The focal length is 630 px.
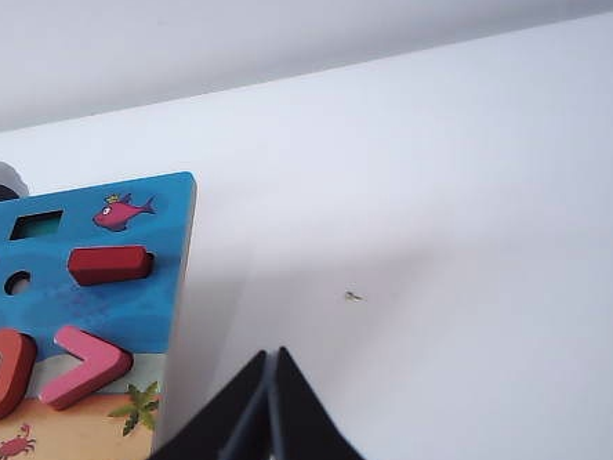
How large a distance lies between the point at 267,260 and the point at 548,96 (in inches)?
8.74

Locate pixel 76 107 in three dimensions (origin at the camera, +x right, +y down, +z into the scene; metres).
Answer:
(-0.231, -0.123, 0.641)

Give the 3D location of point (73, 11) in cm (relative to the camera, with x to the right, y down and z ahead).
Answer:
(-21.1, -19.7, 58.2)

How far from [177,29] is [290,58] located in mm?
106

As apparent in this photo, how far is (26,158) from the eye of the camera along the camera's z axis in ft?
1.79

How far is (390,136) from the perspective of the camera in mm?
420

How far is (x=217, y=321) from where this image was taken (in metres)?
0.31

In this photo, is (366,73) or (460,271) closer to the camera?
(460,271)

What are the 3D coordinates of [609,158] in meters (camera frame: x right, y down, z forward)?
(0.164, -0.039, 0.343)

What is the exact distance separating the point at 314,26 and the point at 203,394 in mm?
401

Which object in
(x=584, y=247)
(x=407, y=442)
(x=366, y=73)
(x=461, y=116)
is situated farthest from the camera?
(x=366, y=73)

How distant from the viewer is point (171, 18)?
0.58 metres

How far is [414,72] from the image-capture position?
0.50 metres

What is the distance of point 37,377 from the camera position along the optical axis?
25.3 centimetres

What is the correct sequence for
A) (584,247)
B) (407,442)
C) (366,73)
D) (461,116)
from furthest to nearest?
(366,73)
(461,116)
(584,247)
(407,442)

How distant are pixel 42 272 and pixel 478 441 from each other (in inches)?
7.89

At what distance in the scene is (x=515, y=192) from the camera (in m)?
0.34

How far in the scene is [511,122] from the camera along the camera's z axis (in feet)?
1.31

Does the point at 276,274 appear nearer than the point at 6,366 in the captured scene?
No

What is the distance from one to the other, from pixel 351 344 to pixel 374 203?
0.359 feet

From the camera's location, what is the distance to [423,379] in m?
0.25

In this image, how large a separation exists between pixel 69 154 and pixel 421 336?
380mm
